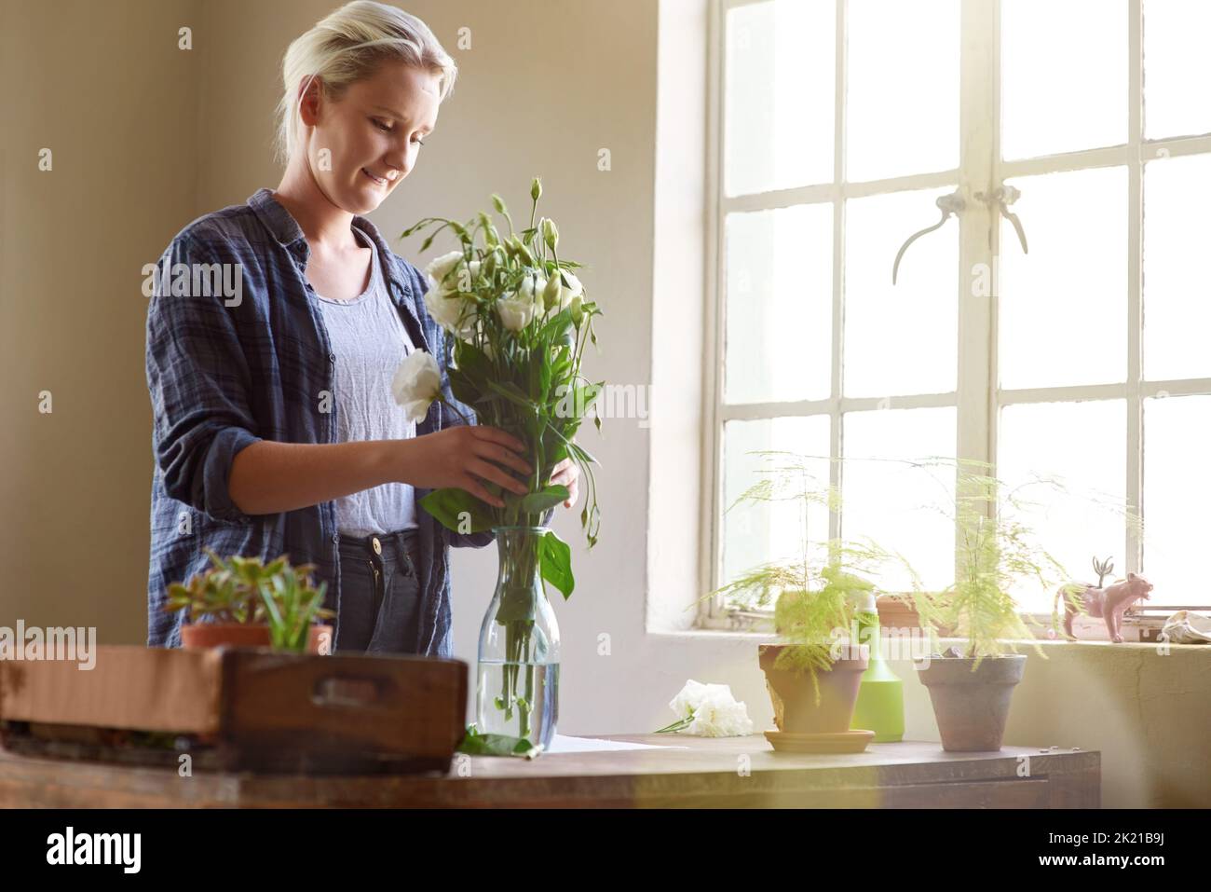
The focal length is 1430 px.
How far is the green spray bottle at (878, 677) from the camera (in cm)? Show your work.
Endpoints: (875, 597), (875, 740)
True span ≈ 20.4 cm
Span in pixels = 740 - 597 = 143 px
Depth = focal length * true span / span in pixels = 1430 * 20.4 / 143 = 204.0 cm
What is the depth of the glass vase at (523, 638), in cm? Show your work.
Endpoints: (524, 526), (515, 740)
True span ≈ 23.0 cm
Span in pixels = sqrt((524 - 515)^2 + (740 - 526)^2) = 214 px
Depth = focal length * true span / span in pixels = 1430 * 23.0 / 214 = 153.7 cm
